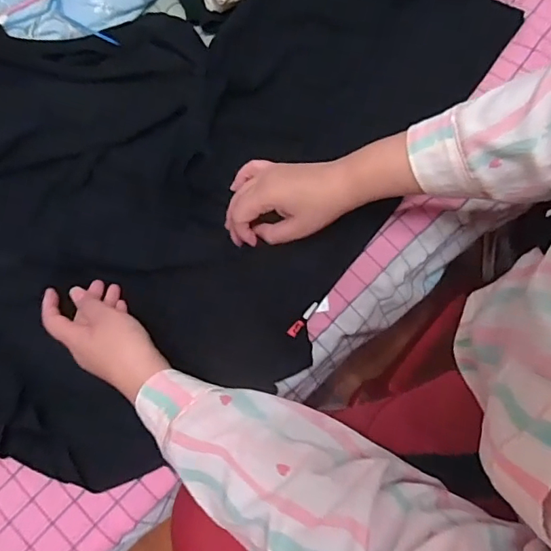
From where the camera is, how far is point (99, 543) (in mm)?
485

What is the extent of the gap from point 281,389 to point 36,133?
1.455 feet

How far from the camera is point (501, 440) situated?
0.931 feet

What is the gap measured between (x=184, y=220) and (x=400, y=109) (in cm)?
33.1

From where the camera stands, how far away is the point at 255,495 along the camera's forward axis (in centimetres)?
35.5

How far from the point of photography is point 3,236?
54.5 centimetres

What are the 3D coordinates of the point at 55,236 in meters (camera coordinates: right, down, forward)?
(-0.262, -0.048, 0.546)

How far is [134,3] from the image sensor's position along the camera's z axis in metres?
0.645

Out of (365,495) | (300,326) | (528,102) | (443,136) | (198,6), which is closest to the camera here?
(365,495)

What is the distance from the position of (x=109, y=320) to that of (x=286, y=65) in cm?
41.4

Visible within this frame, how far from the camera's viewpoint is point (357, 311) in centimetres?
57.3

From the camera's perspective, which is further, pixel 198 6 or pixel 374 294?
pixel 198 6

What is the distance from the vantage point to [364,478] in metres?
0.356

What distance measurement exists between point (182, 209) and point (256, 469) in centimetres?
32.3

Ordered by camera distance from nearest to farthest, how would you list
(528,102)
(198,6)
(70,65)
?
(528,102), (70,65), (198,6)

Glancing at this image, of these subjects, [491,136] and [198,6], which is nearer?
[491,136]

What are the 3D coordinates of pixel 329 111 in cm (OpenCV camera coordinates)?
(7.0, -22.5, 64.4)

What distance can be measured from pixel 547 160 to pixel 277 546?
1.163ft

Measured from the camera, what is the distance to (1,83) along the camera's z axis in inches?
23.11

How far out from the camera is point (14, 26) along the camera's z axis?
1.944 feet

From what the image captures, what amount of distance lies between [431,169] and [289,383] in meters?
0.274

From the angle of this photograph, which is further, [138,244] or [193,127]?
[193,127]

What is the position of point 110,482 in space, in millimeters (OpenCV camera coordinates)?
(-172, 211, 494)
